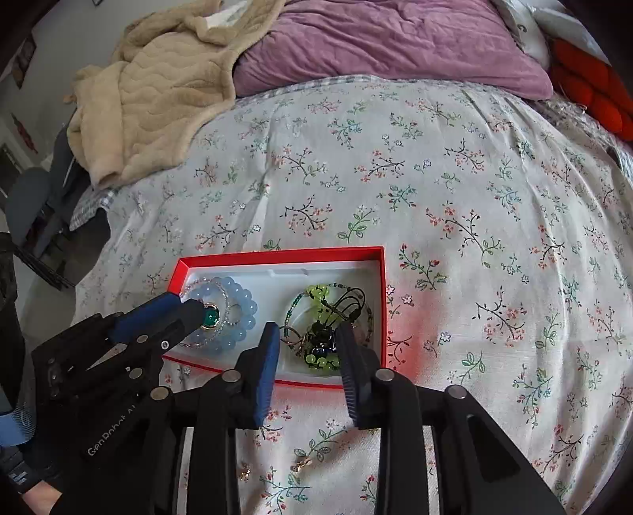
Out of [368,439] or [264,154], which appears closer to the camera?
[368,439]

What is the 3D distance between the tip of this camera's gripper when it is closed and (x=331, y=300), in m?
0.047

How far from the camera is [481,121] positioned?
232 mm

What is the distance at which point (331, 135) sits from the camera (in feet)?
0.963

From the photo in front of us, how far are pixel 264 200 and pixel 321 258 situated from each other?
14.8cm

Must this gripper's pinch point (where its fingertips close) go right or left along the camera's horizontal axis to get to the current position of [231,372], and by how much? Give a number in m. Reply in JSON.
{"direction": "left", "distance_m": 0.030}

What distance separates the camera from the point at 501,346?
0.141 m

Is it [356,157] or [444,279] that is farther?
[356,157]

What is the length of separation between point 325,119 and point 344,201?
0.490 ft

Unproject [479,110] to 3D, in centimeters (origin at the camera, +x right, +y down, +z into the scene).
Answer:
(25.4, -23.6, 24.0)

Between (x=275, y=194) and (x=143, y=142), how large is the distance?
0.524m

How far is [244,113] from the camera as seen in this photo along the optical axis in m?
0.380

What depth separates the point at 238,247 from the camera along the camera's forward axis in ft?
0.866

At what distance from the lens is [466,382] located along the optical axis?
0.455 ft

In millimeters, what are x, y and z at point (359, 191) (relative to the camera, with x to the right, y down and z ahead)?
(55, -84, 259)

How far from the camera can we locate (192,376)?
0.663 ft

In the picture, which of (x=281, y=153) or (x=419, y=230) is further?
(x=281, y=153)

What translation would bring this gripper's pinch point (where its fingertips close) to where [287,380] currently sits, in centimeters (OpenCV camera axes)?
(-1.4, 3.0, 0.3)

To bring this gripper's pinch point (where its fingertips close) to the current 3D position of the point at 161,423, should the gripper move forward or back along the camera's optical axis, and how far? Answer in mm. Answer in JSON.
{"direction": "back", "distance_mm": 76}

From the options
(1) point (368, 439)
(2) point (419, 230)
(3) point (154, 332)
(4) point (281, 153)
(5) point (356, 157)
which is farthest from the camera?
(4) point (281, 153)

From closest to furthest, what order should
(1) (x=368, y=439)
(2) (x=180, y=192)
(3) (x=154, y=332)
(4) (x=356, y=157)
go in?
1. (3) (x=154, y=332)
2. (1) (x=368, y=439)
3. (4) (x=356, y=157)
4. (2) (x=180, y=192)

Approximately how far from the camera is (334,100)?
1.046ft

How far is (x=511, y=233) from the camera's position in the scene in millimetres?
181

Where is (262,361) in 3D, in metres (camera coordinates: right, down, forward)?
(-0.019, 0.037, 0.090)

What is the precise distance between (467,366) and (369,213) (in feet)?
0.563

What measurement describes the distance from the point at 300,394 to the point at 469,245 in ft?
0.650

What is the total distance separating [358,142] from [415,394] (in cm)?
30.0
